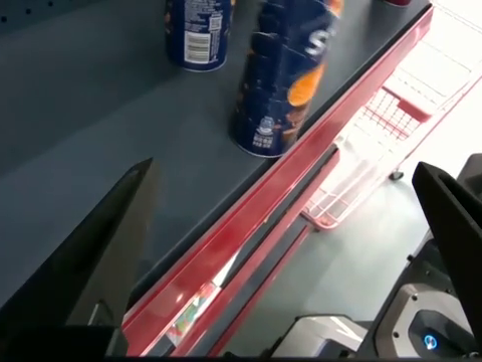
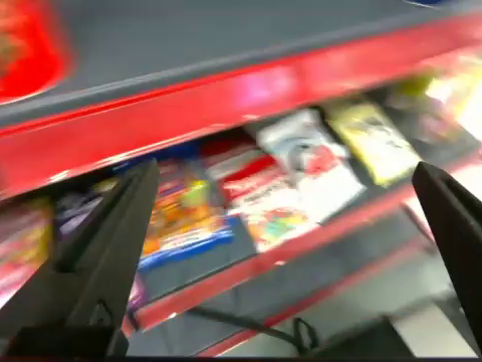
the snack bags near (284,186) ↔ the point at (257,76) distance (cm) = 39.8
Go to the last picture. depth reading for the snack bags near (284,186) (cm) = 62.0
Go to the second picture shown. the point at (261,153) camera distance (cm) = 66.3
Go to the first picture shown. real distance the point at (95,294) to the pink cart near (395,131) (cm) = 84.2
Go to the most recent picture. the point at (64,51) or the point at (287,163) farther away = point at (287,163)
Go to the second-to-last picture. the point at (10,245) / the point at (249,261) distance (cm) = 50.1
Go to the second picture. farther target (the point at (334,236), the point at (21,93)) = point at (334,236)
